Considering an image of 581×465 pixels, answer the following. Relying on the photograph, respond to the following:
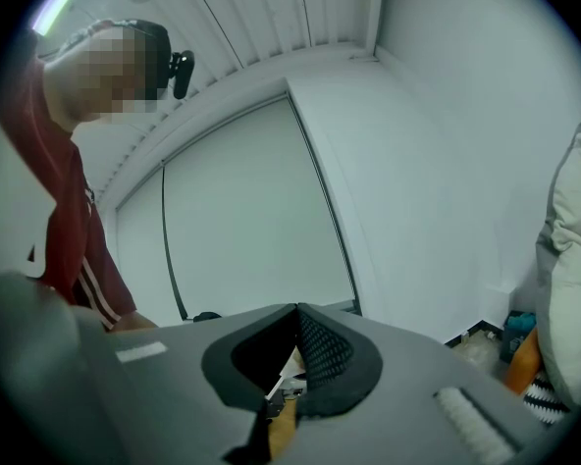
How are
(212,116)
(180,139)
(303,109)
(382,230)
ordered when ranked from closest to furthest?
(382,230)
(303,109)
(212,116)
(180,139)

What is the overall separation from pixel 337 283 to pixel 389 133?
1.109 m

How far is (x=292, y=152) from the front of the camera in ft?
3.680

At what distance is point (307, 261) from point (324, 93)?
4.385ft

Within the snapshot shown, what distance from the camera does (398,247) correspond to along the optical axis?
0.729 metres

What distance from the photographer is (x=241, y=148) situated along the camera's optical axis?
4.041ft

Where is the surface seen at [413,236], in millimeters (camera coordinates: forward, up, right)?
(710, -29, 722)

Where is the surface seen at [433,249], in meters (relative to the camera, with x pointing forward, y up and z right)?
(0.672, -0.108, 0.862)

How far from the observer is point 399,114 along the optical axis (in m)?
0.755

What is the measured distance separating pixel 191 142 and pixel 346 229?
1.867m

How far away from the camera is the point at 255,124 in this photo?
48.34 inches

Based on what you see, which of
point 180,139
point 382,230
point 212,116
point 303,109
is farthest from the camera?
point 180,139

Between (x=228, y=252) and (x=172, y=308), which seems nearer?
(x=228, y=252)

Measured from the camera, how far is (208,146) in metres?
1.333

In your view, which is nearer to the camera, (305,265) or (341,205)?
(341,205)

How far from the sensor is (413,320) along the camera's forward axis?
0.667m

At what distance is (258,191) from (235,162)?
1.333ft

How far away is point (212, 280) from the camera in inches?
47.19

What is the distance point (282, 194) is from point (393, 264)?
35.15 inches

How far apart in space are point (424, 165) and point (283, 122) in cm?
120.2

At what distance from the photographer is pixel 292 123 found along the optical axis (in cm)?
114.5

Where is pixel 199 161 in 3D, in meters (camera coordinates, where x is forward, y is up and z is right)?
(1.340, 0.744, -0.963)
